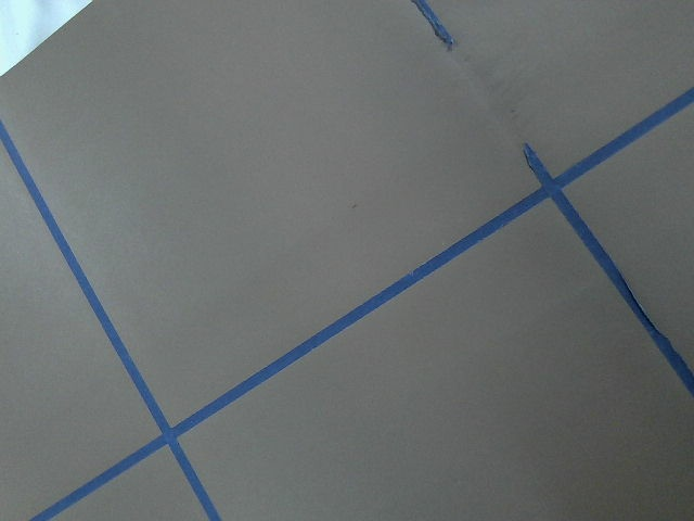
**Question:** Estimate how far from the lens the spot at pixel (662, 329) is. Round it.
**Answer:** 16 inches.

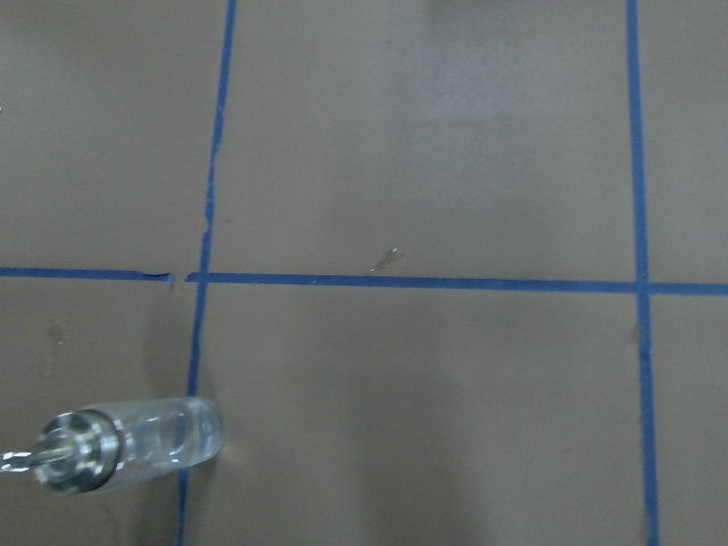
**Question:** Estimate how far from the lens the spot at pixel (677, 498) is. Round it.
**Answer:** 16 inches.

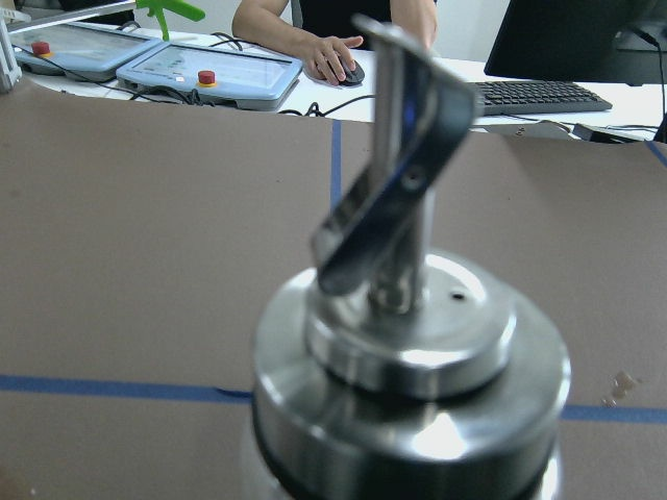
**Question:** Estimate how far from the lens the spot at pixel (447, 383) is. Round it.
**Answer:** 5 inches.

